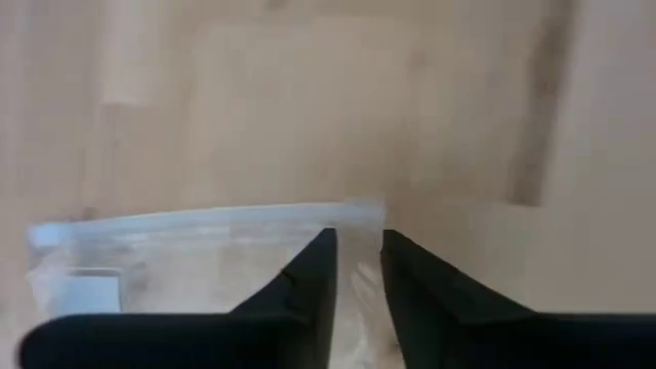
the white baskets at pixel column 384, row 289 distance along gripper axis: No white baskets in this image.
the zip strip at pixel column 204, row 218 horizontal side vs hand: Left.
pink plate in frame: Nope.
